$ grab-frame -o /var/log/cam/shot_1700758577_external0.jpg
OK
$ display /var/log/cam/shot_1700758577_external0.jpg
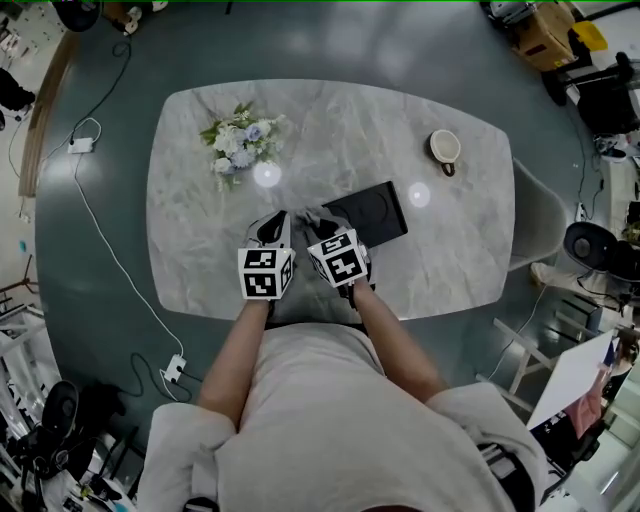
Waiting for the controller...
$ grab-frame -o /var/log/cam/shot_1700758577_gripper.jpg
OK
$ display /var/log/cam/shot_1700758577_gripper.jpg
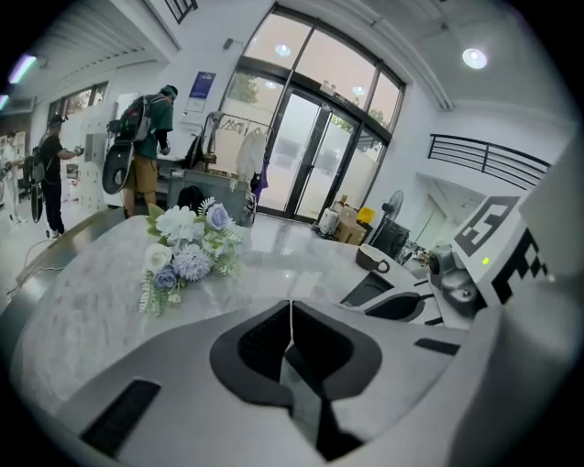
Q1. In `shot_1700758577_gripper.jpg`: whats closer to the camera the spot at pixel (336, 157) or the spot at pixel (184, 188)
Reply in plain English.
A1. Of the spot at pixel (336, 157) and the spot at pixel (184, 188), the camera is closer to the spot at pixel (184, 188).

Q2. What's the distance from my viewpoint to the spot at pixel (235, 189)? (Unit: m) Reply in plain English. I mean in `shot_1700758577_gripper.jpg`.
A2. The range from the camera to the spot at pixel (235, 189) is 1.74 m.

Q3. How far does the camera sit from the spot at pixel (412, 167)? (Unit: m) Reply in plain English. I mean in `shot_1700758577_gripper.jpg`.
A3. The distance from the camera to the spot at pixel (412, 167) is 2.65 m.

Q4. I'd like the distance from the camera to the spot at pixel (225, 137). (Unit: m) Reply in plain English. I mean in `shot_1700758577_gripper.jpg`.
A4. The spot at pixel (225, 137) has a depth from the camera of 1.79 m.

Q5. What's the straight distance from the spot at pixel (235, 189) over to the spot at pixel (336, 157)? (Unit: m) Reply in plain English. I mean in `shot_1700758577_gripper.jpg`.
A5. Measured point to point, the spot at pixel (235, 189) and the spot at pixel (336, 157) are 2.07 m apart.

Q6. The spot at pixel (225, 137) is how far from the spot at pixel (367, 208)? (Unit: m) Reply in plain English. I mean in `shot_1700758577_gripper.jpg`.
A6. Between the spot at pixel (367, 208) and the spot at pixel (225, 137), the distance is 3.06 m.

